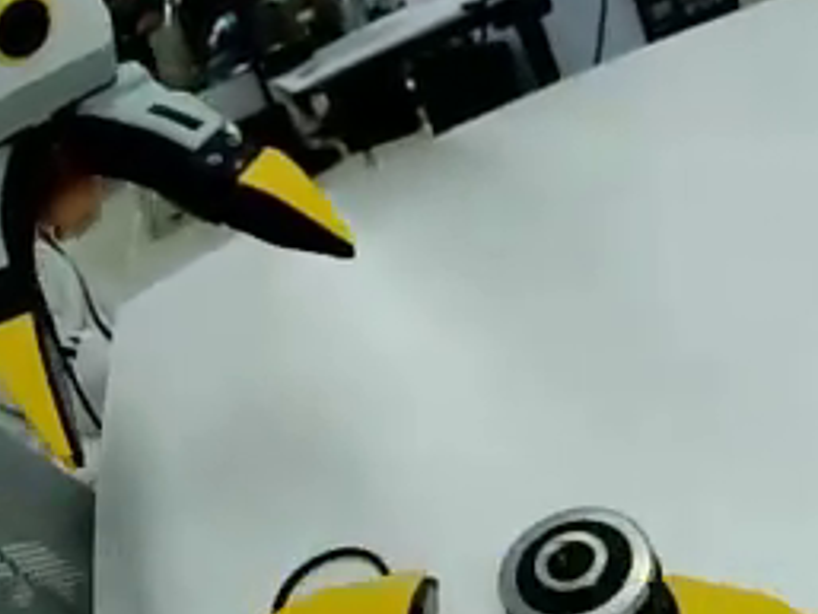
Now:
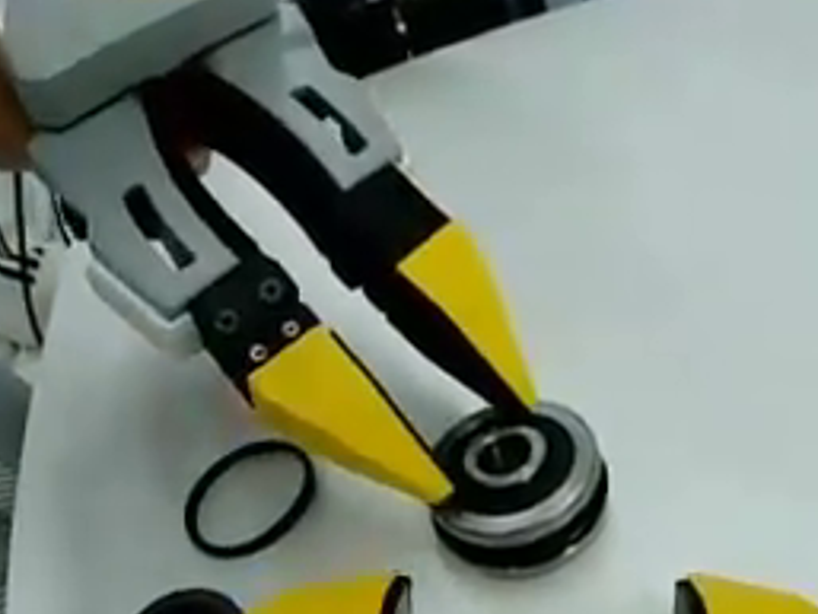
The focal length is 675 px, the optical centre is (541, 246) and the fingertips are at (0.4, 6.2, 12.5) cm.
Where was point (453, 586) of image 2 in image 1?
out of view
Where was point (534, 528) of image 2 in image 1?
out of view
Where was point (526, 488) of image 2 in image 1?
[589, 593]
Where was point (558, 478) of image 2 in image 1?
[617, 584]
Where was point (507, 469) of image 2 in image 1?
[573, 574]
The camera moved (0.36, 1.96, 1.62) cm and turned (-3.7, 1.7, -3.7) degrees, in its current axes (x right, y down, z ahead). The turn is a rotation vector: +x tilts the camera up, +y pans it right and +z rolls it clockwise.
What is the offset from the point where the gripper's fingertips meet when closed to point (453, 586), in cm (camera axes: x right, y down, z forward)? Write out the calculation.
Match in image 1: out of view, so can't triangulate
Depth ~ 14.0 cm
Right of the camera ~ -2.0 cm
Down from the camera ~ 7.8 cm
From the fingertips = (right, down, depth) - fingertips = (-2.0, 7.8, 14.0) - (0.4, 6.2, 12.5) = (-2.4, 1.6, 1.5) cm
Would the fingertips close on that exact spot? maybe
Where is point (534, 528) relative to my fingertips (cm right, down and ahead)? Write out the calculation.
Match in image 1: out of view, so can't triangulate
Depth ~ 13.3 cm
Right of the camera ~ -0.1 cm
Down from the camera ~ 5.9 cm
From the fingertips = (right, down, depth) - fingertips = (-0.1, 5.9, 13.3) - (0.4, 6.2, 12.5) = (-0.5, -0.3, 0.8) cm
Would the fingertips close on that exact spot? maybe
